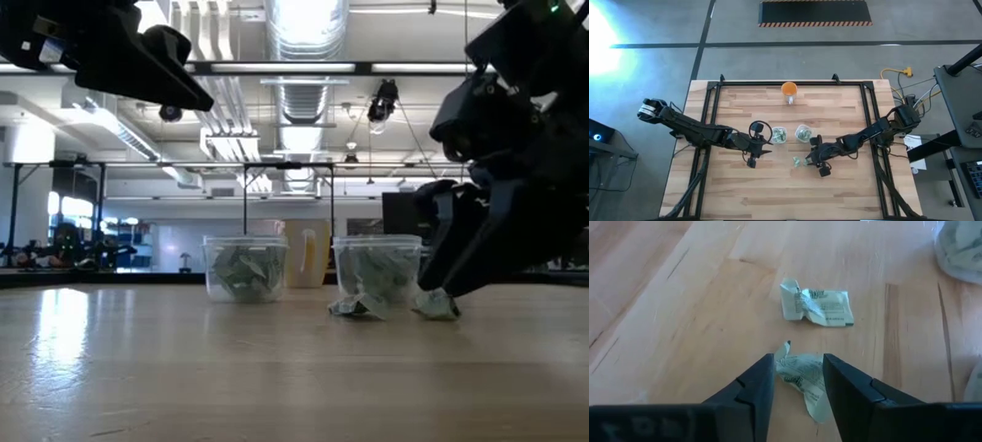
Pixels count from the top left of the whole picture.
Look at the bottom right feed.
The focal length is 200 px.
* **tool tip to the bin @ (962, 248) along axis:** 3 in
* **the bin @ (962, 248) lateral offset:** 5 in right
